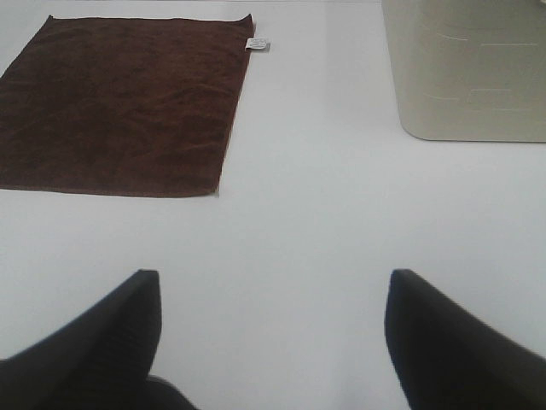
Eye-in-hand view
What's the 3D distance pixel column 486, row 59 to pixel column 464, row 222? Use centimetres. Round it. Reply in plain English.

The distance separating pixel column 486, row 59 and pixel column 464, row 222 is roughly 15cm.

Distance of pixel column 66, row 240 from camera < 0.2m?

nope

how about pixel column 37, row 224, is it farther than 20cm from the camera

yep

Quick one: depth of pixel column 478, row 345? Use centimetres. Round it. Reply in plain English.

Pixel column 478, row 345 sits 8cm from the camera.

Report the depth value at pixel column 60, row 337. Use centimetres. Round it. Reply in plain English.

The distance between the lens and pixel column 60, row 337 is 8cm.

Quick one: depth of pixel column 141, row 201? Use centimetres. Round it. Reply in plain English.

The distance from the camera to pixel column 141, row 201 is 43cm.

